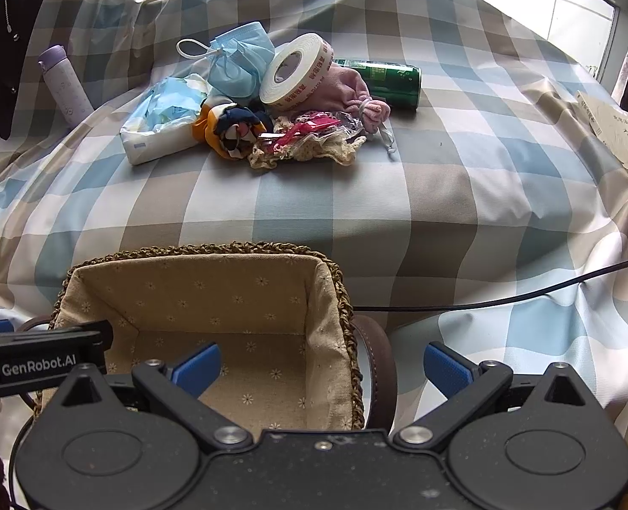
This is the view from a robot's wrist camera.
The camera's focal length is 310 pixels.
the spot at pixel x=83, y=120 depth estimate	0.448 metres.
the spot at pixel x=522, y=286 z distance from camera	0.244 metres.
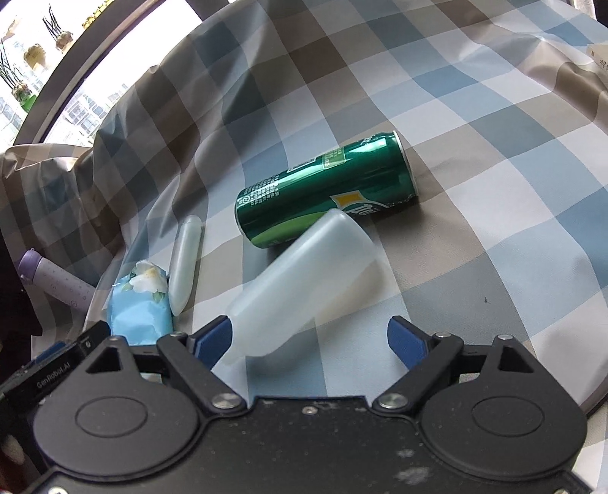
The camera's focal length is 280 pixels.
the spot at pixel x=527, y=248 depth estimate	0.139 metres.
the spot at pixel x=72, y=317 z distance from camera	0.457 metres.
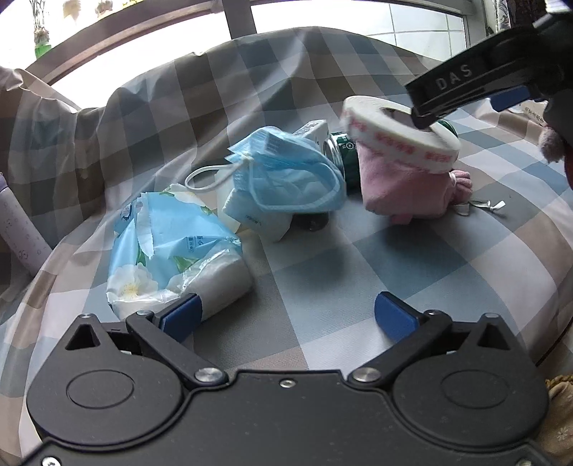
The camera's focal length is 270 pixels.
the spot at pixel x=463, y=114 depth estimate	0.381 metres.
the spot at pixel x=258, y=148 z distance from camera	0.168 metres.
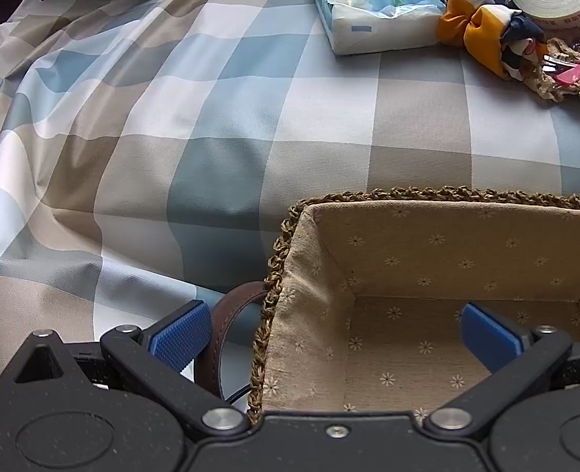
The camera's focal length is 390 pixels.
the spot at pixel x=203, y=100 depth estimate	0.269 metres.
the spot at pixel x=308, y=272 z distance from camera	0.197 metres.
